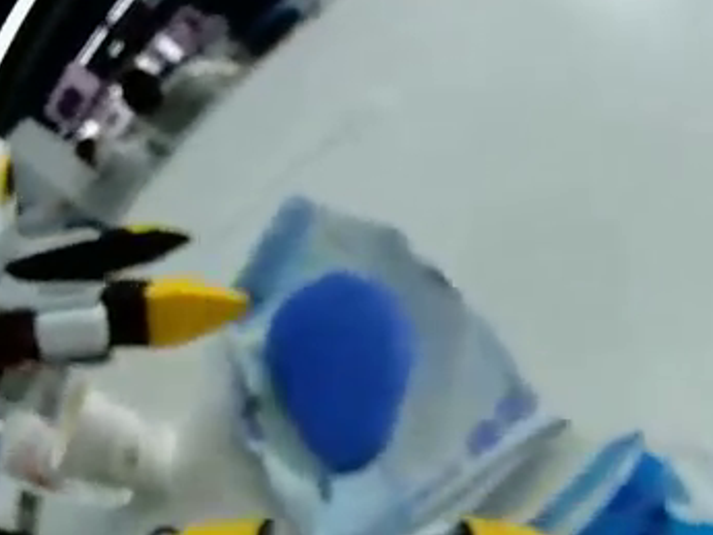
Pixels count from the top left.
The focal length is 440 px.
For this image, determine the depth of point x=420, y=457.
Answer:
15 cm
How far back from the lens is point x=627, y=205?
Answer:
15 cm
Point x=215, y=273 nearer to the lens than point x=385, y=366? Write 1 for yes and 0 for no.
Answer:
0
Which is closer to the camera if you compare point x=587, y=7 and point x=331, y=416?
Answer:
point x=331, y=416
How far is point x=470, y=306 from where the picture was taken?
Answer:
16 cm
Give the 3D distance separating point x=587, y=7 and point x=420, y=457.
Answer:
31 cm
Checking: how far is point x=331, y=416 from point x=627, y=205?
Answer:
16 cm
